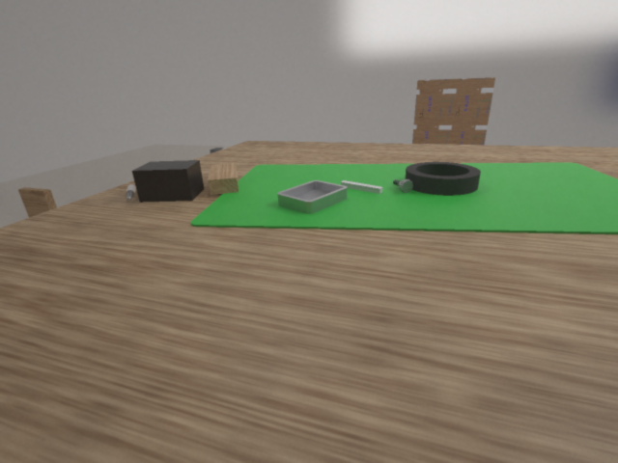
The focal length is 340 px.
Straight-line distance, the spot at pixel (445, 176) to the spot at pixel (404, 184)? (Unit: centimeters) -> 11.1 cm
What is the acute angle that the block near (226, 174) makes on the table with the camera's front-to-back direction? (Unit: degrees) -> 11°
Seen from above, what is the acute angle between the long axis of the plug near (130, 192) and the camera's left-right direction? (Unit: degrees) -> 68°
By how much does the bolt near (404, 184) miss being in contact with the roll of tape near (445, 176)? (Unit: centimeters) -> 0.6 cm
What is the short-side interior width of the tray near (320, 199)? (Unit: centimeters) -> 5.3 cm
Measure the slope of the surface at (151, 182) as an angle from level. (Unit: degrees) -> 90°
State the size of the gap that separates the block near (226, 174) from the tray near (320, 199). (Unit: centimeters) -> 9.2 cm
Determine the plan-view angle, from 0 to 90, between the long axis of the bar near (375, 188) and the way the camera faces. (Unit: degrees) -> 50°
